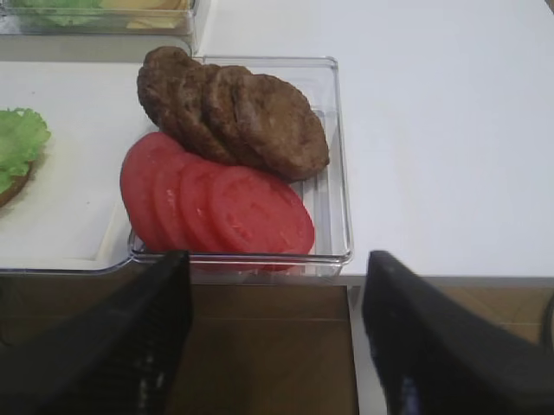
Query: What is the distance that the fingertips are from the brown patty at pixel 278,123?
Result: 208 mm
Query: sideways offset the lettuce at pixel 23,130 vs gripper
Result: 205 mm to the left
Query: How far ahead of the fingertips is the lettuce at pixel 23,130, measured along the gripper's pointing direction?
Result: 237 mm
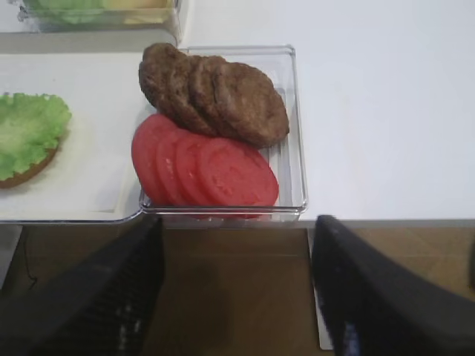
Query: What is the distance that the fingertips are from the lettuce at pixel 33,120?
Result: 339 mm
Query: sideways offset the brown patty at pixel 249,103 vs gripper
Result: 12 mm to the right
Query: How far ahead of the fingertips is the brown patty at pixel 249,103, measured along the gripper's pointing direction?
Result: 239 mm
